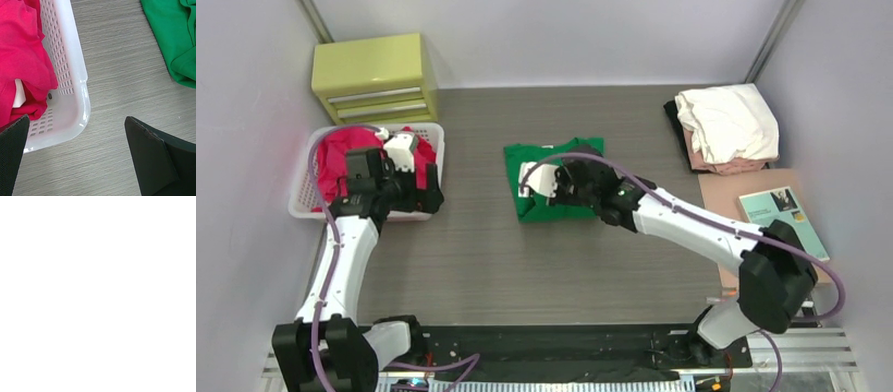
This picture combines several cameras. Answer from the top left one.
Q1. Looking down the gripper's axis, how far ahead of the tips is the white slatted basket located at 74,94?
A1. 4.2 cm

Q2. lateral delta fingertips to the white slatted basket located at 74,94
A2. 0.6 cm left

